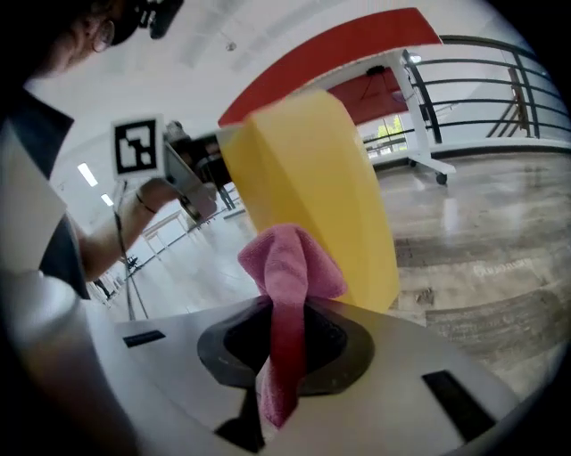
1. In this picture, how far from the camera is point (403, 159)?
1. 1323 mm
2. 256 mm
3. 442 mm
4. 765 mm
4
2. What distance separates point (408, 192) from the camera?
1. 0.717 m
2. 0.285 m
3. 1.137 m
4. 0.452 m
4
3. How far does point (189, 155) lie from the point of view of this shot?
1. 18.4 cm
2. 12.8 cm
2
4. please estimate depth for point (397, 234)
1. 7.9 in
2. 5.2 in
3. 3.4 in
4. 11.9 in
4
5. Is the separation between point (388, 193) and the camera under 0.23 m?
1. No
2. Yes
1
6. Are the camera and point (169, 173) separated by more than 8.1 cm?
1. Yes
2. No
1
